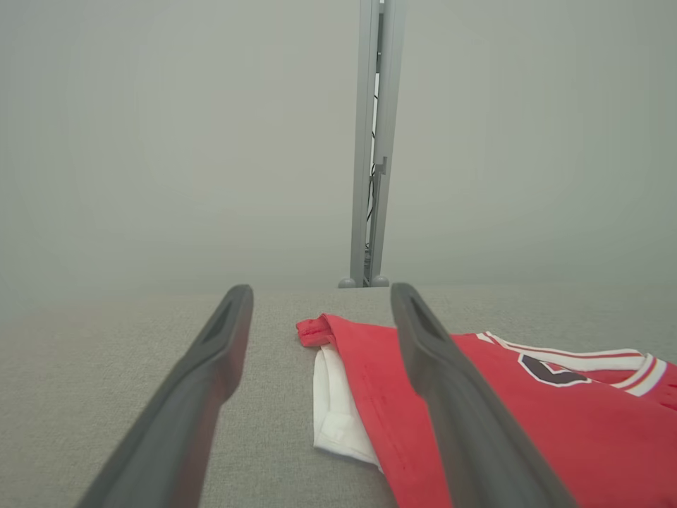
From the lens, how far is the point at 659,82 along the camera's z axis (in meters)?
0.661

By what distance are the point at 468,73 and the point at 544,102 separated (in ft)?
0.525

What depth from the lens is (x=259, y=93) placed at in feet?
2.035

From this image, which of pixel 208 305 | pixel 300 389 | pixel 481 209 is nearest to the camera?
pixel 300 389

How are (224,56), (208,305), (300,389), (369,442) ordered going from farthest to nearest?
(224,56) > (208,305) > (300,389) > (369,442)

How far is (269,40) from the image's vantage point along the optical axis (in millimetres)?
590

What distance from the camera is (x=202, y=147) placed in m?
0.648

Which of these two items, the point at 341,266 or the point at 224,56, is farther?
the point at 341,266

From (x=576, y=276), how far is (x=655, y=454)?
0.717 m

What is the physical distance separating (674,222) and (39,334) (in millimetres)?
1185

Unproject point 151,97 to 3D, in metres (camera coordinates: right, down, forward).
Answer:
(-0.332, -0.279, 0.608)

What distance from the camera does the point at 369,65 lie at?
24.44 inches

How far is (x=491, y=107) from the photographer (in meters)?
0.668

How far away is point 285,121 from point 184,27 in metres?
0.218

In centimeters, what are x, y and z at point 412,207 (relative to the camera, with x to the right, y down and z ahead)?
(15.5, -9.7, 73.8)

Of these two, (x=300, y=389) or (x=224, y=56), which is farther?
(x=224, y=56)

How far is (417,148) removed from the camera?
69.1cm

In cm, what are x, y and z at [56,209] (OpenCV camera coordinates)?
(-57.0, -9.1, 67.1)

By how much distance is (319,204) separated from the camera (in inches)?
27.87

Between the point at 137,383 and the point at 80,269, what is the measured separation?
1.913 ft

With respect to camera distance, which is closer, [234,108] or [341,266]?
[234,108]

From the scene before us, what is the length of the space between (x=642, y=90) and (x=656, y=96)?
3.5 centimetres

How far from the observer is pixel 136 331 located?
1.224ft
